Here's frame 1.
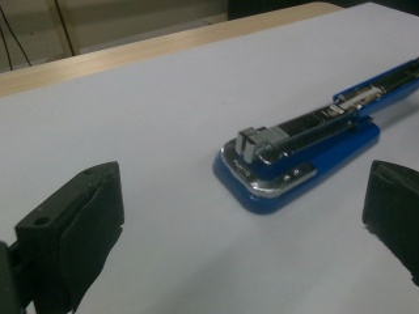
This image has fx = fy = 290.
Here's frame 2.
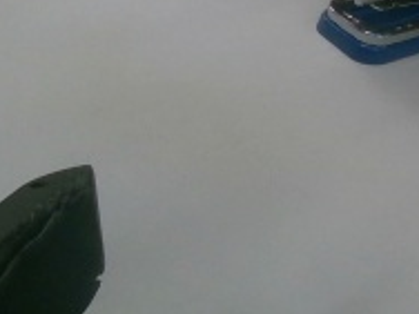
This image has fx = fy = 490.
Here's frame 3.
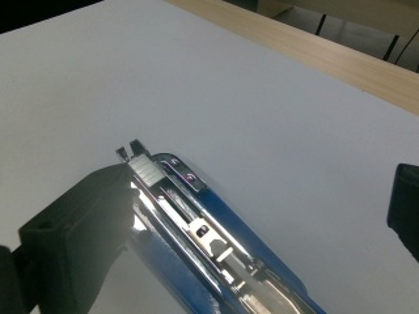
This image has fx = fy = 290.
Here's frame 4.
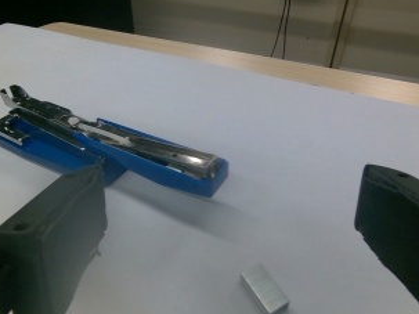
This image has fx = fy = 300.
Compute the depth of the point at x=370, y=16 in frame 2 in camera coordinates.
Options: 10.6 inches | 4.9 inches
10.6 inches

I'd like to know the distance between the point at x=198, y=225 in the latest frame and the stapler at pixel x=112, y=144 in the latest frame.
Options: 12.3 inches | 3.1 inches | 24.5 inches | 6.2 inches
3.1 inches

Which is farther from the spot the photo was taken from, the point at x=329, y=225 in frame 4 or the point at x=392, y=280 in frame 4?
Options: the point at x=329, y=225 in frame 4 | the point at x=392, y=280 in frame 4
the point at x=329, y=225 in frame 4

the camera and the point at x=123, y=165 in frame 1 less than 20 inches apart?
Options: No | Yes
Yes

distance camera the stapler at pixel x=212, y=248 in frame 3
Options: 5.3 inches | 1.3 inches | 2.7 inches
5.3 inches

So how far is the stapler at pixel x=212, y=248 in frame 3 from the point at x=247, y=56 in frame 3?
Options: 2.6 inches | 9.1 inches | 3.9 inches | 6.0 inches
9.1 inches

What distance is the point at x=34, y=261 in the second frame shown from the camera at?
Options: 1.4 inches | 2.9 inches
2.9 inches

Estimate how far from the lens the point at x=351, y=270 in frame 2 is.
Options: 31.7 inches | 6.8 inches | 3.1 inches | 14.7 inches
6.8 inches

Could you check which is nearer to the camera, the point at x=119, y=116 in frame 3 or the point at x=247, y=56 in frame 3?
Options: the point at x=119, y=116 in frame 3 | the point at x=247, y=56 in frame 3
the point at x=119, y=116 in frame 3

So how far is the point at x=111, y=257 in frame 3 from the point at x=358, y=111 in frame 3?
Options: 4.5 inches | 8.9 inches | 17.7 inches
8.9 inches

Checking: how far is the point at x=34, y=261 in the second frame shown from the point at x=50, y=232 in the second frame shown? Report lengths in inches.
0.2 inches

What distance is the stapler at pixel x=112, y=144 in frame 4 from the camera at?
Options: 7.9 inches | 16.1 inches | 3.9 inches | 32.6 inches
7.9 inches

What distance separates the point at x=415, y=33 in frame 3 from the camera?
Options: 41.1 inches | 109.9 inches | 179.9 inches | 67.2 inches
41.1 inches

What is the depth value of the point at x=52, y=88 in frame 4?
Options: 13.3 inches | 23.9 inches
13.3 inches

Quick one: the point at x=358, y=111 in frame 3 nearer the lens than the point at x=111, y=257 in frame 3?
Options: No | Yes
No

